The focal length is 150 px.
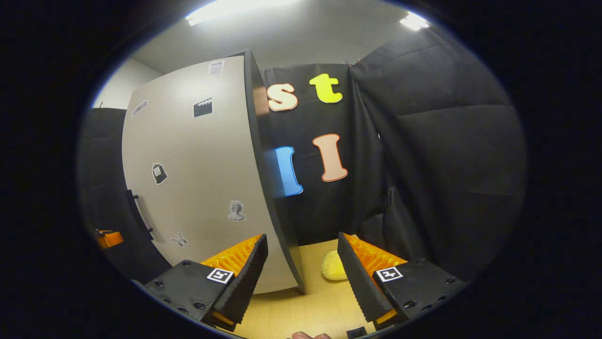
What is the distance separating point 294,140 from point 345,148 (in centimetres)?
29.4

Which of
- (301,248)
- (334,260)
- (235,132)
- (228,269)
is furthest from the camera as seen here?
(301,248)

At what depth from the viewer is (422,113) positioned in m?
0.432

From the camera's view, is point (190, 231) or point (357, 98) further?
point (357, 98)

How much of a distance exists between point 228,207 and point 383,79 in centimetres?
89.2

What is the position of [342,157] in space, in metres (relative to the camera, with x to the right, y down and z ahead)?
(0.226, -0.102, 0.823)

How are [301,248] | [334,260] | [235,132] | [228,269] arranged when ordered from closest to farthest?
[228,269] < [235,132] < [334,260] < [301,248]

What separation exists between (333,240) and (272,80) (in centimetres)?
112.3

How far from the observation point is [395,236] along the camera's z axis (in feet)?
2.251

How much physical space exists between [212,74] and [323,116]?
0.667 m

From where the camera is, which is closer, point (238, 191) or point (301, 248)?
point (238, 191)

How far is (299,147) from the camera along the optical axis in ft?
2.548

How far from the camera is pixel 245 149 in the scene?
24.2 centimetres

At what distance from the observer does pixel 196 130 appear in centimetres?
22.7

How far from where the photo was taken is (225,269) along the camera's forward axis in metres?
0.076

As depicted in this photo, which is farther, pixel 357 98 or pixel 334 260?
pixel 357 98

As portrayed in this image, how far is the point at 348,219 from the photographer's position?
87.7cm

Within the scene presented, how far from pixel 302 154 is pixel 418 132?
583 mm

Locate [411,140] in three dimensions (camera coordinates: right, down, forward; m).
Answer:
(0.486, -0.164, 0.532)

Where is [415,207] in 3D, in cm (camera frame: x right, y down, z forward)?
(55.8, 19.1, 57.5)

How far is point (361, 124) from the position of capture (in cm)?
79.6

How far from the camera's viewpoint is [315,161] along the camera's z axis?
79.8 centimetres

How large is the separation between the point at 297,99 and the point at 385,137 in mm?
535
